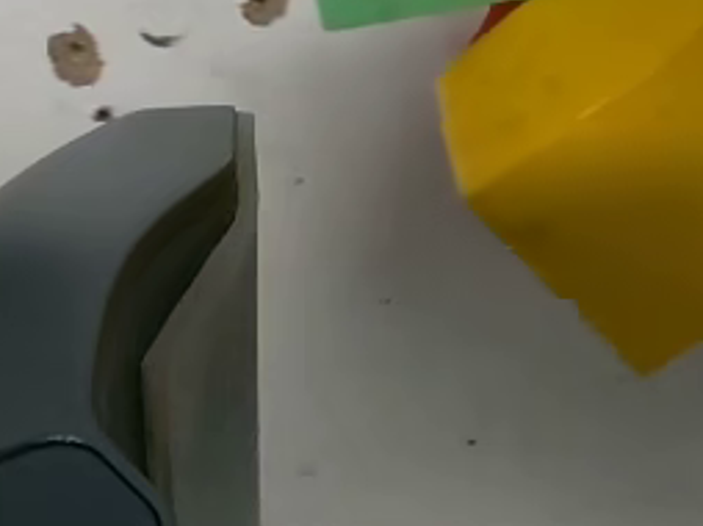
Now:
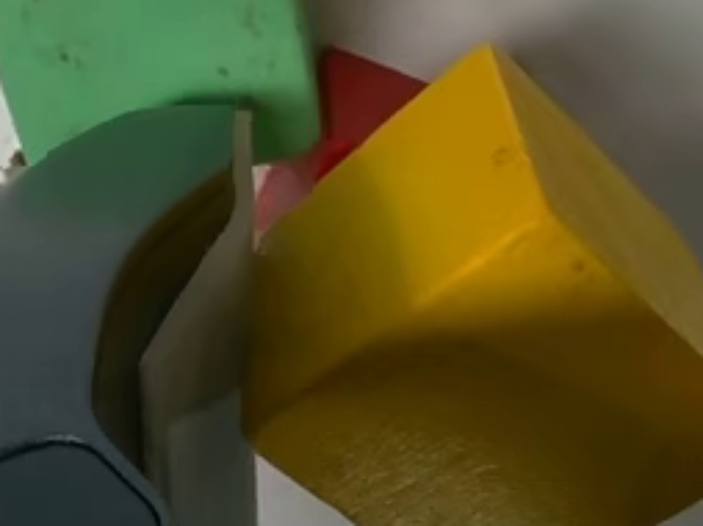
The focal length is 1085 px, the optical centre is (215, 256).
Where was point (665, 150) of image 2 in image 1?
out of view
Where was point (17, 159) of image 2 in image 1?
out of view
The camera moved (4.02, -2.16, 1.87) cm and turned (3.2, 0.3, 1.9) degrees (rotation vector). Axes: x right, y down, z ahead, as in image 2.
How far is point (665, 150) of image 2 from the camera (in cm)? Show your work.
Match in image 1: out of view, so can't triangulate
Depth by eye ≈ 19.0 cm
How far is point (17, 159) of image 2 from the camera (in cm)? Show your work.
Match in image 1: out of view, so can't triangulate
Depth by eye ≈ 19.5 cm
